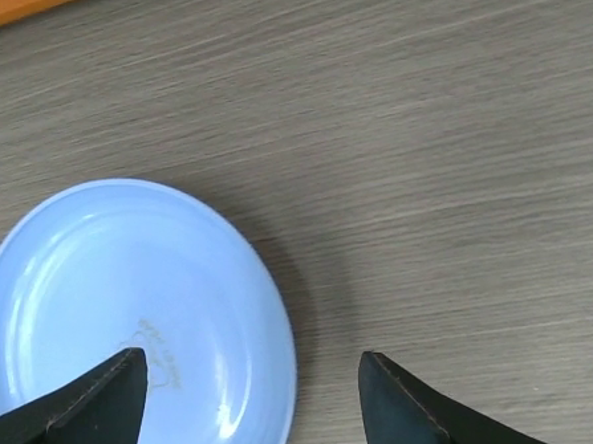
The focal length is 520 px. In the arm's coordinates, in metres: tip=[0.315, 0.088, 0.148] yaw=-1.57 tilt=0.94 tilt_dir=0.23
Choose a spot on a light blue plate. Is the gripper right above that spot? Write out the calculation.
Light blue plate: pixel (185, 300)
Where the gripper would land: (329, 341)
Offset right in the image ≈ -0.075 m
Offset up in the image ≈ 0.022 m
Image right, in the arm's axes = (cos(yaw), sin(yaw)) = (cos(-1.57), sin(-1.57)) = (0.001, -1.000)
Image up, in the arm's axes = (-sin(yaw), cos(yaw)) = (1.000, 0.001)
Move = offset right * image right + offset up * image up = -0.075 * (0.001, -1.000) + 0.022 * (1.000, 0.001) = (0.022, 0.075) m
Goal = tip + move = (0.315, 0.088) + (0.022, 0.075) = (0.337, 0.163) m
Length of the move = sqrt(0.022^2 + 0.075^2) = 0.078 m
Lined up (within 0.02 m)? 0.078 >= 0.02, so no
